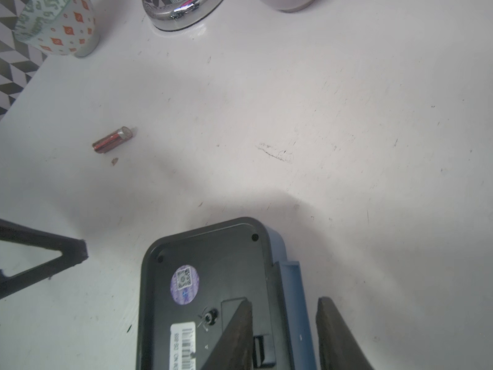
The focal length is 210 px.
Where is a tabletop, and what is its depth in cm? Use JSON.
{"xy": [376, 128], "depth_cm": 17.5}
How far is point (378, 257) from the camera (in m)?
0.146
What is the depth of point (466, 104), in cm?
16.2
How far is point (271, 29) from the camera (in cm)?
24.7
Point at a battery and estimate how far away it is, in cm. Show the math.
Pixel: (112, 139)
Opposite edges: (94, 151), (131, 130)
Size in the image = √((131 - 94)² + (151 - 130)²) = 43 px
Real size ≈ 5.2 cm
Distance = focal length × real size / size in the image = 210 × 5.2 / 43 = 25.4 cm
